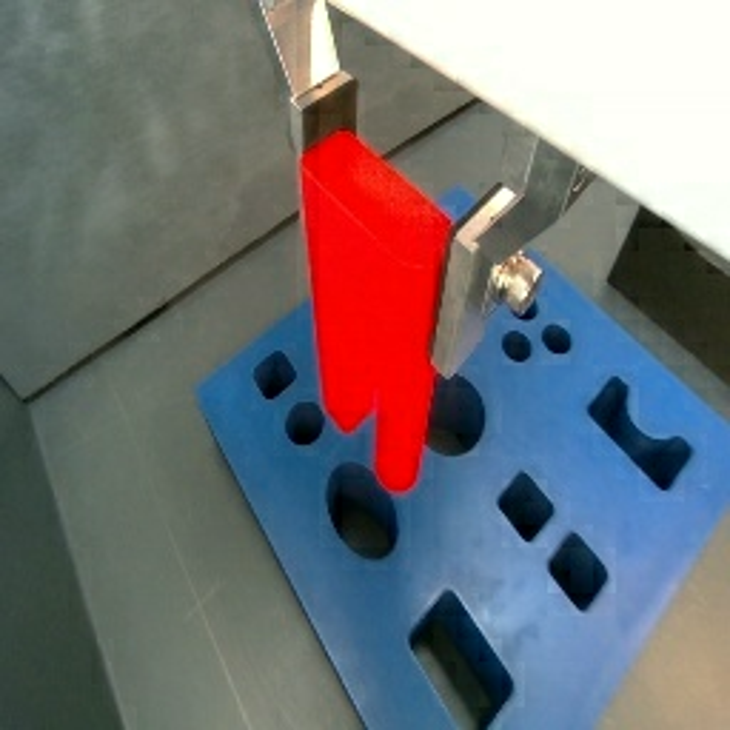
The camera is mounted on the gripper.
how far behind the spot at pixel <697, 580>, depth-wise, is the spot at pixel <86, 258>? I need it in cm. 7.4 cm
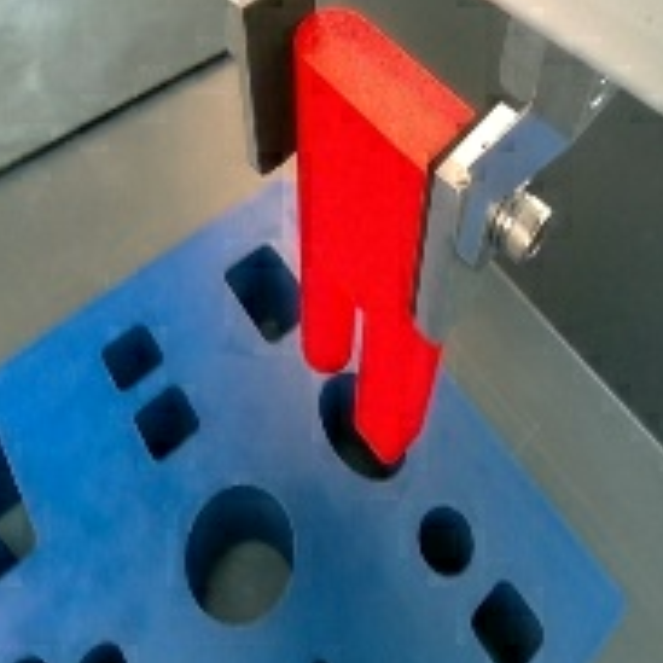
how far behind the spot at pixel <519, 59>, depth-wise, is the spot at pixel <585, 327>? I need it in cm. 23.0 cm
